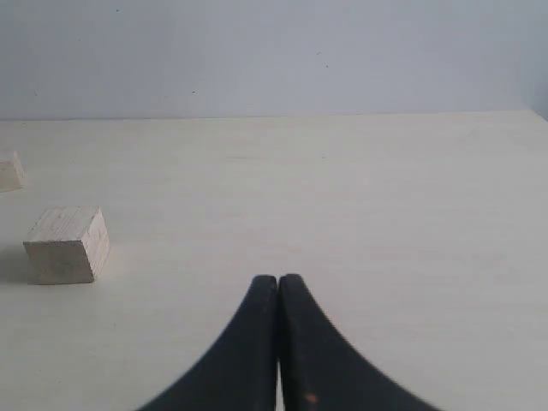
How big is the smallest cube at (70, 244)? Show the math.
Physical span ~ 7.3 cm
Opposite edges: (25, 246), (109, 244)
Span in the image = sqrt((109 - 25)**2 + (246 - 244)**2) = 84 px
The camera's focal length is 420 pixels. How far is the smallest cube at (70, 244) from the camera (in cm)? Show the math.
Distance = focal length * physical span / span in the image = 420 * 7.3 / 84 = 36.5 cm
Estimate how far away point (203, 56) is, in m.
0.644
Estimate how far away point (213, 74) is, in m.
0.661
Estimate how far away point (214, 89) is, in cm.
67.4
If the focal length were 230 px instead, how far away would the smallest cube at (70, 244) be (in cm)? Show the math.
Distance = focal length * physical span / span in the image = 230 * 7.3 / 84 = 20.0 cm
